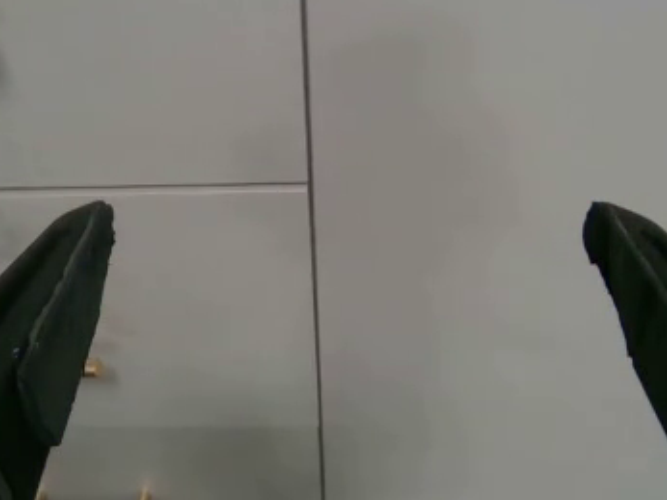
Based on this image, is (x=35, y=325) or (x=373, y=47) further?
(x=373, y=47)

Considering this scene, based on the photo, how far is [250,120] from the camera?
0.310 metres

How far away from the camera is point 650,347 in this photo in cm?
10.4

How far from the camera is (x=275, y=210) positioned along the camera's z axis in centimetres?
35.2

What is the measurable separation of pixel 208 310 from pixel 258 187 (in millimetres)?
109

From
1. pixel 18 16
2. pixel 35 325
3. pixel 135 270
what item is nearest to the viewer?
pixel 35 325

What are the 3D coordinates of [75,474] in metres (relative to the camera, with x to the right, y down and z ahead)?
(-0.237, 0.205, 0.571)

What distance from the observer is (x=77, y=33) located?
273mm

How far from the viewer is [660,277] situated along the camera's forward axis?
104mm

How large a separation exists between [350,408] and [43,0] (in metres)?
0.364

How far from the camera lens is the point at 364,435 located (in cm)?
53.8

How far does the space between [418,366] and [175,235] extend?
0.683 feet

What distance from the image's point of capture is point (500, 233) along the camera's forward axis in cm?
37.4

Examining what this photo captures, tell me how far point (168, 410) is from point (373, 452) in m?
0.186

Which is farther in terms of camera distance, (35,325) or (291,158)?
(291,158)

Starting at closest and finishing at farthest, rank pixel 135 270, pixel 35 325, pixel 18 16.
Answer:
1. pixel 35 325
2. pixel 18 16
3. pixel 135 270

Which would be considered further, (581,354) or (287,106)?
(581,354)

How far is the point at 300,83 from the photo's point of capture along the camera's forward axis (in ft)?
0.979

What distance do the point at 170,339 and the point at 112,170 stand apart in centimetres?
14.5

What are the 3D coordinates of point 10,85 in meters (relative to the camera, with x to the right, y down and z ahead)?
(-0.153, -0.078, 0.289)

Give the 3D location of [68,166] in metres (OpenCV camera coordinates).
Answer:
(-0.139, -0.044, 0.323)

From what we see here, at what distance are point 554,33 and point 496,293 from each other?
0.177 meters

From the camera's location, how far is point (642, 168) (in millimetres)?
345
